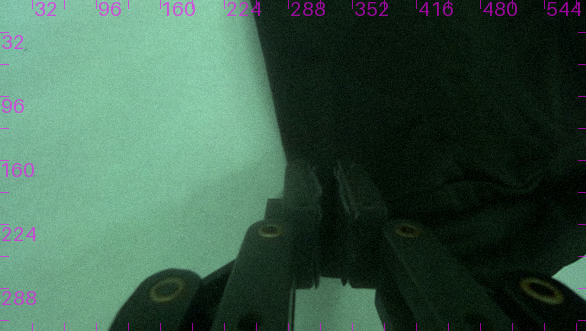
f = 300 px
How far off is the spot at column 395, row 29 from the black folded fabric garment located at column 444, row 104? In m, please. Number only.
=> 0.044
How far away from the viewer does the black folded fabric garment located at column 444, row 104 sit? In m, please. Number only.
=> 0.148
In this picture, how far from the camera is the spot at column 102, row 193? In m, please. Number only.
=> 0.093
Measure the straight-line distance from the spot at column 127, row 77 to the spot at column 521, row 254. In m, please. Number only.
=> 0.177
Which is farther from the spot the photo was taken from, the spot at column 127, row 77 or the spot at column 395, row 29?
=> spot at column 395, row 29
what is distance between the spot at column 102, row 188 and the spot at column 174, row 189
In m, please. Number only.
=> 0.021
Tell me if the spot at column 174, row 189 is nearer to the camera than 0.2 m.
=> yes
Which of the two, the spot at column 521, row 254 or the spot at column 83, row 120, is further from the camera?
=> spot at column 521, row 254
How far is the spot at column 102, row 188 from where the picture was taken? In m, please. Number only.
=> 0.093
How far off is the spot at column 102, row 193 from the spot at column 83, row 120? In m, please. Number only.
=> 0.026
